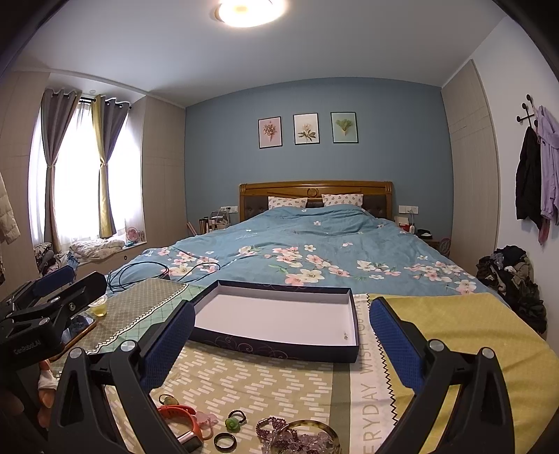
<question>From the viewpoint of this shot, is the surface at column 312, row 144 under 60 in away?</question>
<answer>no</answer>
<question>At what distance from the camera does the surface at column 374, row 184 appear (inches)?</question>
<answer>roughly 86.2 in</answer>
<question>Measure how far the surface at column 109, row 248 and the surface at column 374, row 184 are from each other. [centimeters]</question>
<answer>roughly 299.9 cm</answer>
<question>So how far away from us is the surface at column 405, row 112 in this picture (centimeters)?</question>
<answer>roughly 192.7 cm</answer>
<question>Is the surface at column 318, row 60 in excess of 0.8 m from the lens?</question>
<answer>yes</answer>
